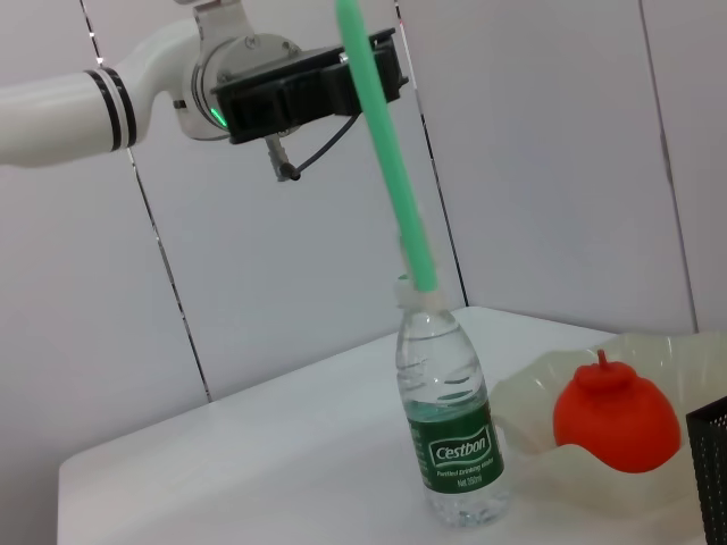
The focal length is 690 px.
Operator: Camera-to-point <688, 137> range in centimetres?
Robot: 62.9 cm
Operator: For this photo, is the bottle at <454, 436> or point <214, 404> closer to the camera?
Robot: the bottle at <454, 436>
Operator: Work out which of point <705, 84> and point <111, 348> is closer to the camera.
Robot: point <705, 84>
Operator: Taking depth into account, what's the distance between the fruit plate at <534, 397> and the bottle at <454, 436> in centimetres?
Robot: 13.2 cm
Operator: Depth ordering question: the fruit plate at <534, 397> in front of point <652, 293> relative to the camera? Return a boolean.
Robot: true
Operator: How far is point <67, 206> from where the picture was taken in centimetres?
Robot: 82.3 cm
